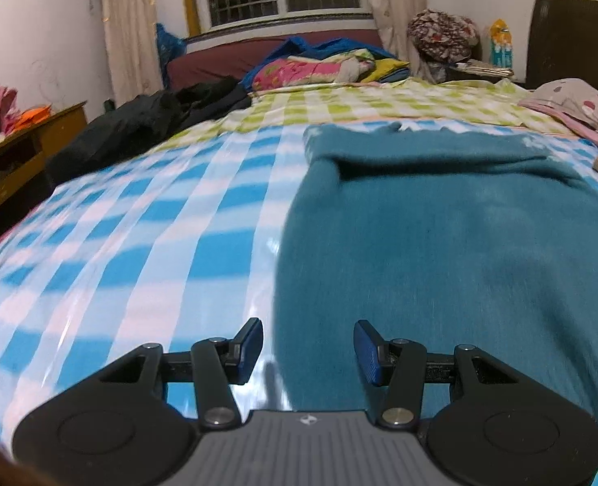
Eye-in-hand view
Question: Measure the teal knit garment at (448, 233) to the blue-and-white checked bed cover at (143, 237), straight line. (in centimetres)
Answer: 30.9

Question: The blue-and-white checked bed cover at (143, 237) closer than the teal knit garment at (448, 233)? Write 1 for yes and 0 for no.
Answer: 0

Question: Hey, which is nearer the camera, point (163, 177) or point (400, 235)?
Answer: point (400, 235)

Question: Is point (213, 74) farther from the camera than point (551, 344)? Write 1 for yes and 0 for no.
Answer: 1

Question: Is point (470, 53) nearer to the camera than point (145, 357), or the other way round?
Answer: point (145, 357)

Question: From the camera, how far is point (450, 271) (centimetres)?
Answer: 20.3

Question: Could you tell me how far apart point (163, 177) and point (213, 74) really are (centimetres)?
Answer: 181.8

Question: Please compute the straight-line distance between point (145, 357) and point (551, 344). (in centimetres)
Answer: 22.0

